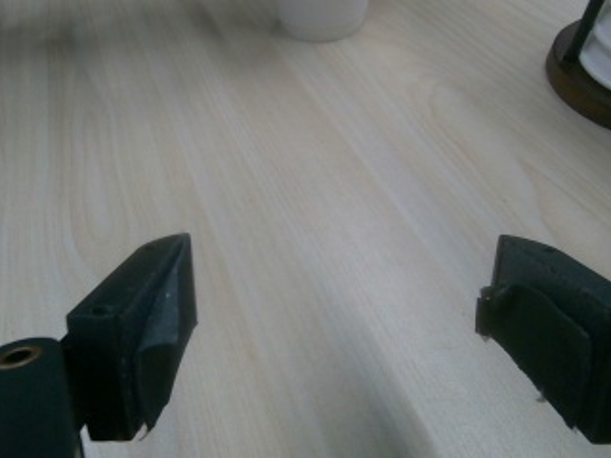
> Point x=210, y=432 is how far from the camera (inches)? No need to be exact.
5 in
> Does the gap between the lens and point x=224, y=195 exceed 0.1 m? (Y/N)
Y
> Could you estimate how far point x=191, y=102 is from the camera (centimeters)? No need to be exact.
24 cm
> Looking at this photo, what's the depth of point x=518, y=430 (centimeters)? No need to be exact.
13 cm
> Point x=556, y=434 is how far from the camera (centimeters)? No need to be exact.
13 cm
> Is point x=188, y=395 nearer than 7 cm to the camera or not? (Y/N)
N
